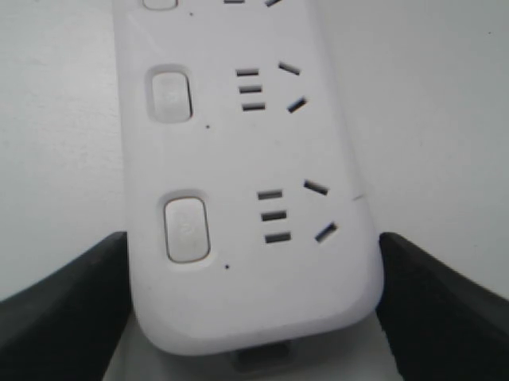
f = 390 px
If the gripper has to get away from the switch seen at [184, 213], which way should it move vertically in the image, down or up? down
Going sideways, which direction moves the gripper away from the switch: right or left? right
